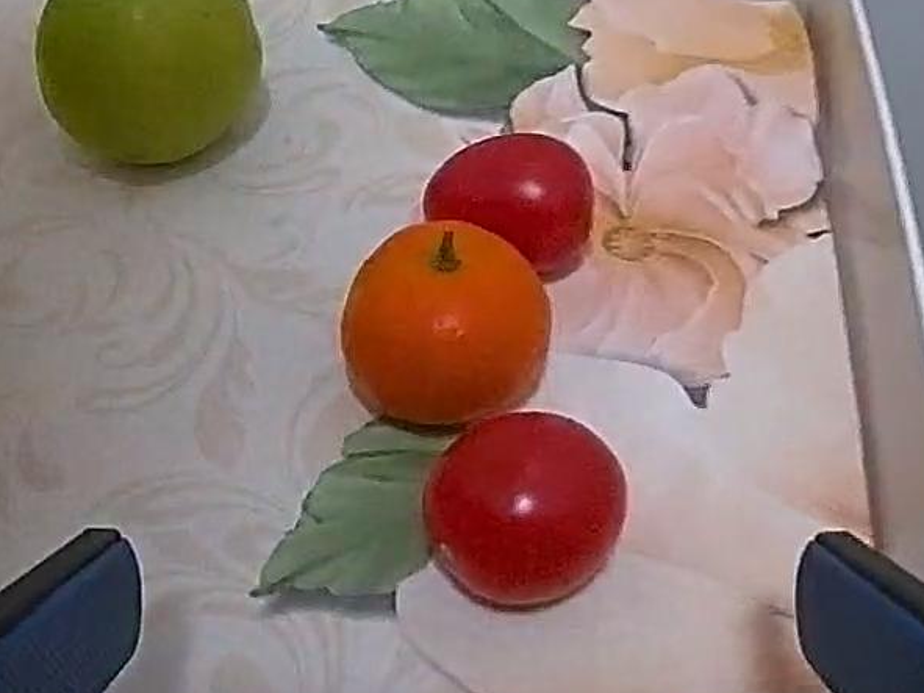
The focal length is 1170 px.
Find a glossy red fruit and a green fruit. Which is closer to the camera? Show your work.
Glossy red fruit: at (526, 498), depth: about 17.9 cm
Green fruit: at (144, 39), depth: about 24.6 cm
Depths: 17.9 < 24.6
Answer: glossy red fruit
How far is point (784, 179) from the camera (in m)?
0.266
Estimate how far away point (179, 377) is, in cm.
22.8
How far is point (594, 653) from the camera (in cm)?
18.2
